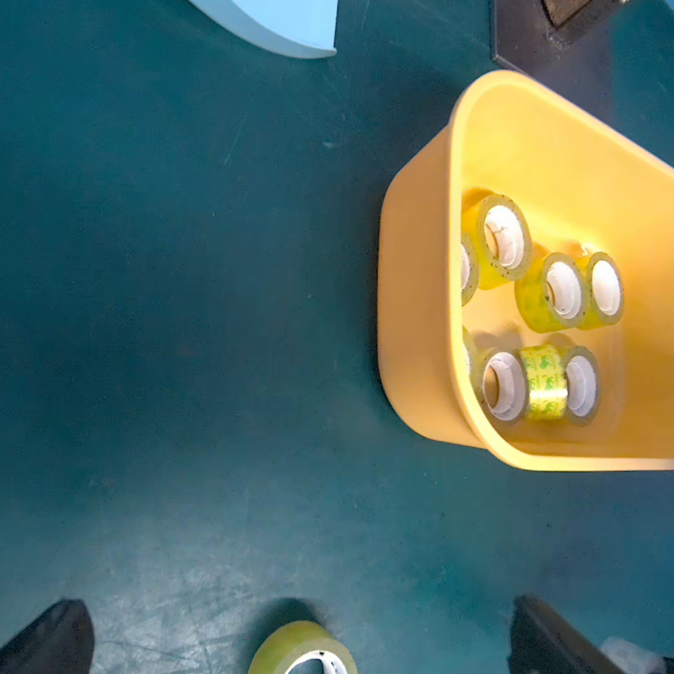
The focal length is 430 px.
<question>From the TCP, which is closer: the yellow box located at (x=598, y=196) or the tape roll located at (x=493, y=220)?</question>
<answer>tape roll</answer>
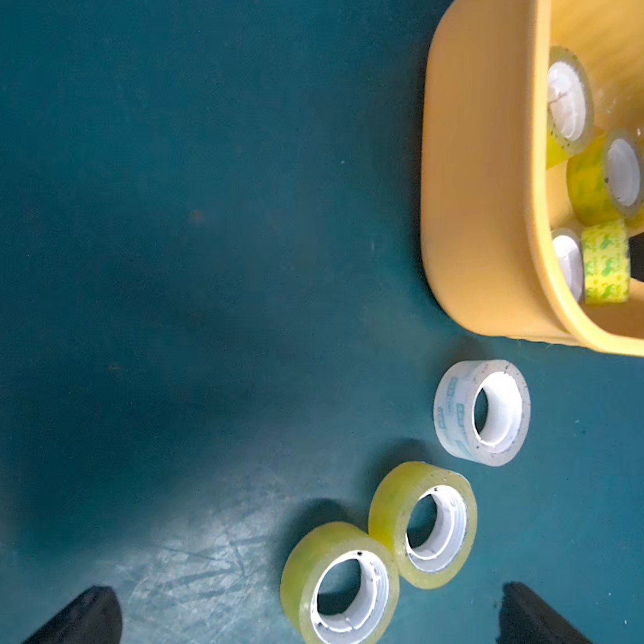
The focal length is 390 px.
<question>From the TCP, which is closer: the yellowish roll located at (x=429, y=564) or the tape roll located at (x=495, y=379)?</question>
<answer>yellowish roll</answer>
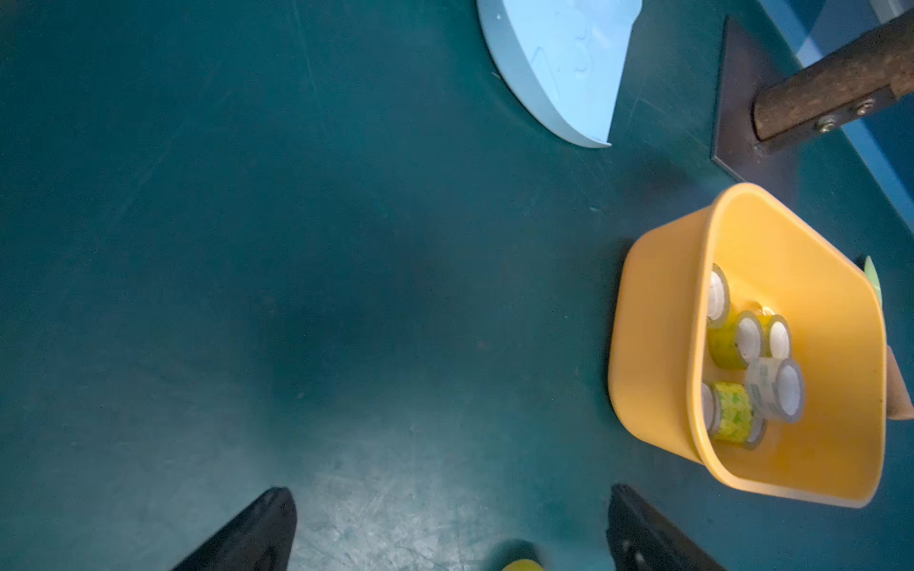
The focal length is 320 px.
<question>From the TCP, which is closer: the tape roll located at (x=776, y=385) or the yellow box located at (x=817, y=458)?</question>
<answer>tape roll</answer>
